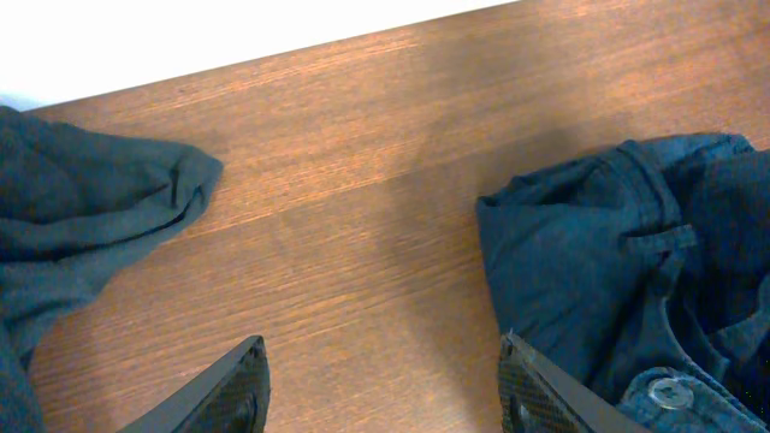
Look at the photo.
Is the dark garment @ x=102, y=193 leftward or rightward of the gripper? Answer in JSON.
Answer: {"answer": "left"}
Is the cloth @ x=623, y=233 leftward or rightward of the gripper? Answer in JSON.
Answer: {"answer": "right"}
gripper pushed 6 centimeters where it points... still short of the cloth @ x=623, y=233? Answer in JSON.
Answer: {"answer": true}
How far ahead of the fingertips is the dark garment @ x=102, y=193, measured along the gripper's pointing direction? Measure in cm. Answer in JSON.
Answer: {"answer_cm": 20}
